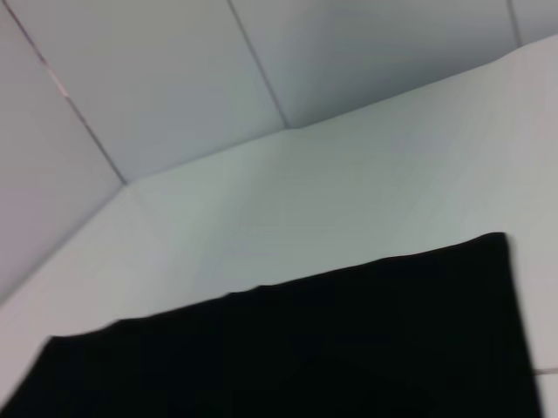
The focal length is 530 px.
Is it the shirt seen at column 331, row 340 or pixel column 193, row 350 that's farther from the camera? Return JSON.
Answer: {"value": "pixel column 193, row 350"}
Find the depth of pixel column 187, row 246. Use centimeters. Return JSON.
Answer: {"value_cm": 71.1}
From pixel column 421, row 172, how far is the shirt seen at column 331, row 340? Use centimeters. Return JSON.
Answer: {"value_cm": 25.7}
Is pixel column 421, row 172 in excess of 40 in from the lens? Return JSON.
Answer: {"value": false}
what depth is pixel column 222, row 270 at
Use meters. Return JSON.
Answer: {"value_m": 0.607}
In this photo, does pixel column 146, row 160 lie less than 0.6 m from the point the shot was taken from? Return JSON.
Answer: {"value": false}
